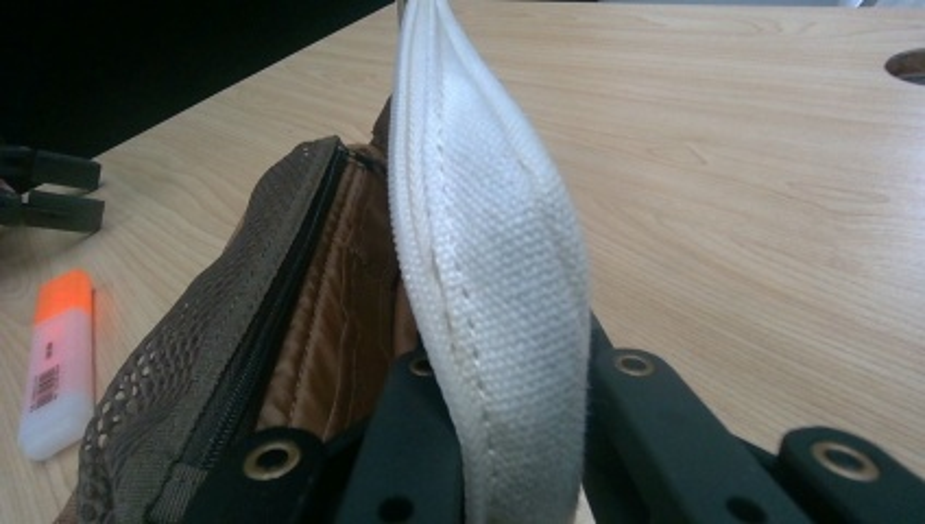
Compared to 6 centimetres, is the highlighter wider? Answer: No.
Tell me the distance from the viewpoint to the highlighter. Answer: About 20.7 centimetres.
